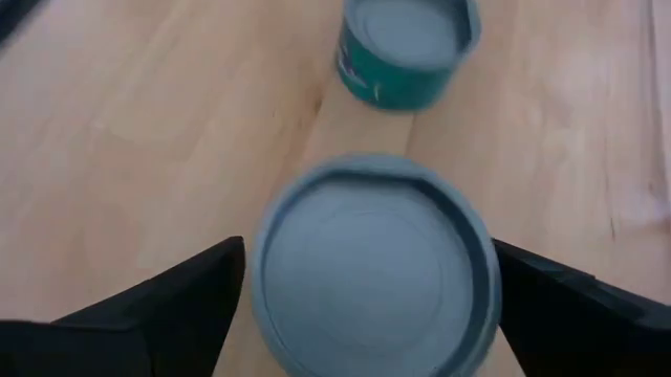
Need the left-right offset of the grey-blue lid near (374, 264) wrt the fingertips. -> 0.1 cm right
